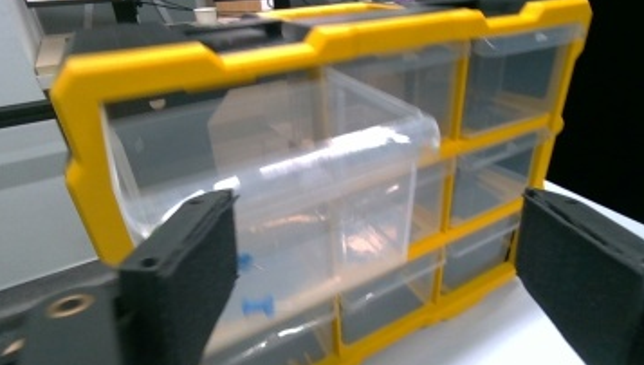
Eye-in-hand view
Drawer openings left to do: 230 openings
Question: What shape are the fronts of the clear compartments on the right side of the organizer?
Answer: They are roughly rectangular.

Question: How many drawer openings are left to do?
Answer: There are 230 drawer openings left to do.

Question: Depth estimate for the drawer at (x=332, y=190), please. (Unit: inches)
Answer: About 5.7 in

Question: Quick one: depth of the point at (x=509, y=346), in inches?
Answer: About 15.3 in

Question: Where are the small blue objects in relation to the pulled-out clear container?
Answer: The small blue objects are inside the pulled-out clear container.

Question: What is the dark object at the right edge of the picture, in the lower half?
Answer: A gripper finger

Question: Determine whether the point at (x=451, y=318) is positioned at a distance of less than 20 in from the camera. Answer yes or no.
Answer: Yes

